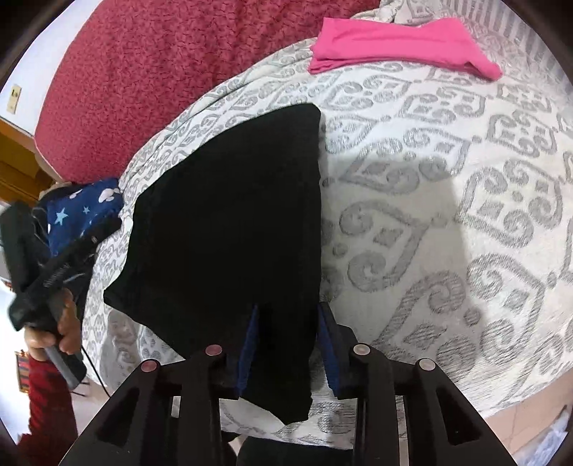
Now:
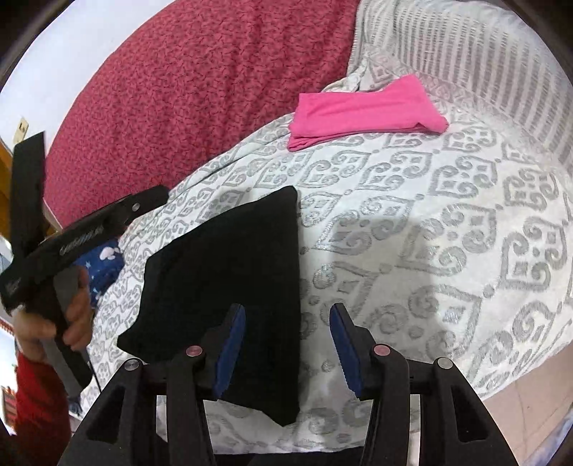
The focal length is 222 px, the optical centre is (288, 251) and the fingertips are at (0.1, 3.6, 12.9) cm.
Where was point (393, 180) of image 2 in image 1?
[442, 114]
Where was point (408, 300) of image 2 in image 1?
[466, 271]
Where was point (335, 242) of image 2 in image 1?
[371, 175]
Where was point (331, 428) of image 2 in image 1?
[346, 429]
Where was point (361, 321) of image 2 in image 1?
[403, 289]
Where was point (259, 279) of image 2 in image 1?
[268, 216]
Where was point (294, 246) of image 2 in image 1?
[315, 177]
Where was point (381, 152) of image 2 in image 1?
[424, 83]
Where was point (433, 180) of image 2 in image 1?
[490, 125]
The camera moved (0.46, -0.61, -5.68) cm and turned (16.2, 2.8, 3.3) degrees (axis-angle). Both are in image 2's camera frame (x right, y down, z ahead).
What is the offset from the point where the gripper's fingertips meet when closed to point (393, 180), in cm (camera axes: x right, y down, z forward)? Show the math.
In image 1: (442, 114)
Lens distortion: too large to triangulate
Depth: about 23.1 cm
Right of the camera: about 12.3 cm
Down from the camera: about -8.4 cm
From the fingertips = (right, down, depth) - fingertips = (12.3, -8.4, 23.1) - (0.1, 3.6, 12.9) = (12.2, -12.0, 10.2) cm
Between the fingers? no
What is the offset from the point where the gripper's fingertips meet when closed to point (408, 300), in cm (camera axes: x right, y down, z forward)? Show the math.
In image 1: (466, 271)
Lens distortion: too large to triangulate
Depth: about 15.0 cm
Right of the camera: about 9.2 cm
Down from the camera: about 3.8 cm
From the fingertips = (right, down, depth) - fingertips = (9.2, 3.8, 15.0) - (0.1, 3.6, 12.9) = (9.1, 0.2, 2.1) cm
Between the fingers? no
